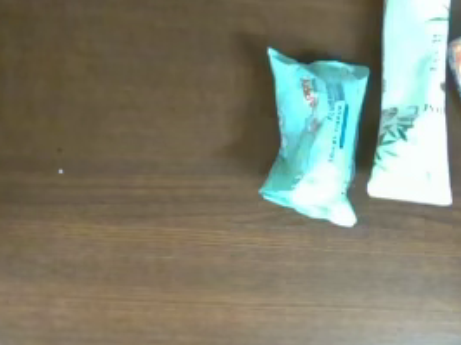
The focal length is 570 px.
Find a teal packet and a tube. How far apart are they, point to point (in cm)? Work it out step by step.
Teal packet: at (321, 87), depth ~ 38.9 cm
Tube: at (409, 179), depth ~ 40.1 cm
Difference across the image ~ 9.1 cm
Depth difference = 40.1 - 38.9 = 1.2 cm
Straight-line distance = sqrt(difference across the image**2 + depth difference**2) = sqrt(9.1**2 + 1.2**2) = 9.2 cm
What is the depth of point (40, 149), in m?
0.41
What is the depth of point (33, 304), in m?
0.40
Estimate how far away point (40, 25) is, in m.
0.41
